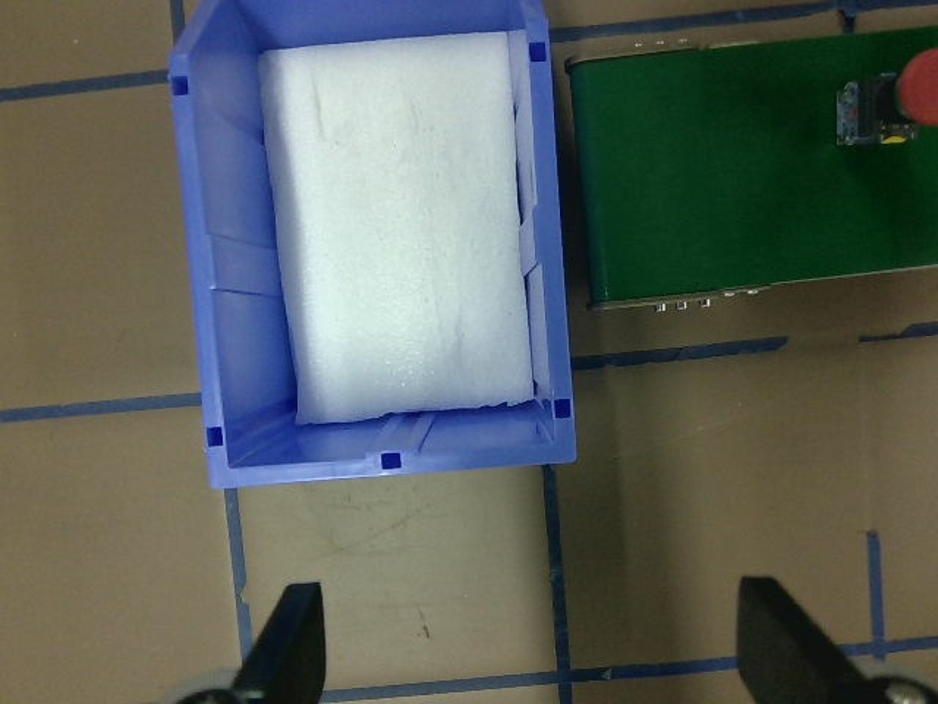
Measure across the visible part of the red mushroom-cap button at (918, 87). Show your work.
Physical size ≈ 3.6 cm
Endpoints: (918, 55), (918, 122)
Apparent size = 122 - 55 = 67 px
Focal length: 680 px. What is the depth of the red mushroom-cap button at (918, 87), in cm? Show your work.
Distance = focal length * physical size / apparent size = 680 * 3.6 / 67 = 36.5 cm
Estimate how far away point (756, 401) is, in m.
0.513
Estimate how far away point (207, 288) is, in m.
0.387
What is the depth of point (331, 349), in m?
0.485
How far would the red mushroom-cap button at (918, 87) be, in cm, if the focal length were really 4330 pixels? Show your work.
Distance = focal length * physical size / apparent size = 4330 * 3.6 / 67 = 232.7 cm
